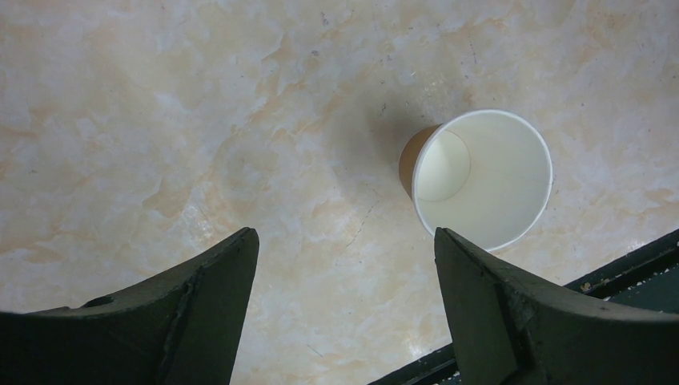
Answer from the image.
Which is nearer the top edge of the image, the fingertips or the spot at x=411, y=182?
the spot at x=411, y=182
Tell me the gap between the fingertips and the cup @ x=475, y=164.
approx 7 inches
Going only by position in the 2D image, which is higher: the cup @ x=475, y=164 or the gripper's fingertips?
the cup @ x=475, y=164
